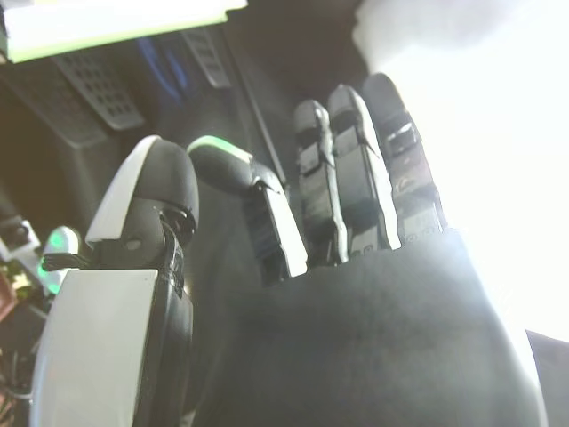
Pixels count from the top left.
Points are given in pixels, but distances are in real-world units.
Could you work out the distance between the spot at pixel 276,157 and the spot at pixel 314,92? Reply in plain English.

I get 24.4 cm.

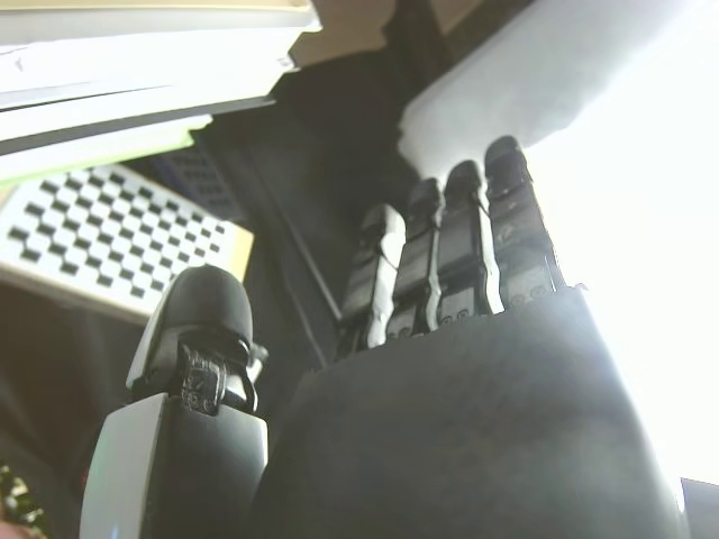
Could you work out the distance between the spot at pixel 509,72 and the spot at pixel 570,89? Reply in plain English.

I get 9.7 cm.

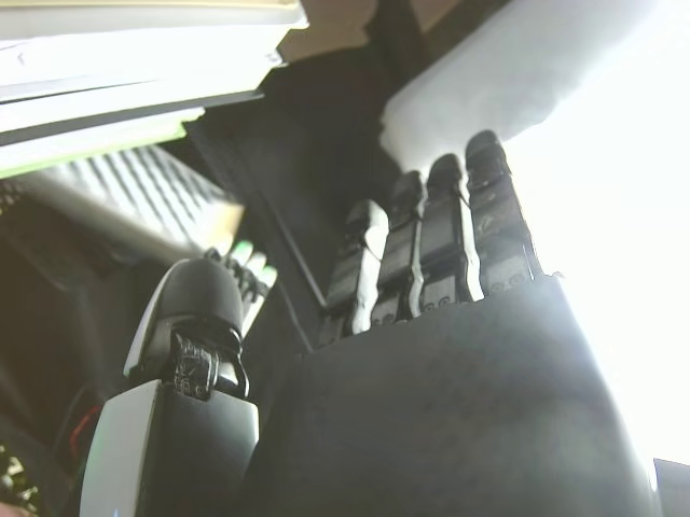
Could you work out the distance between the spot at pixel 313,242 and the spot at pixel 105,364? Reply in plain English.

I get 61.7 cm.

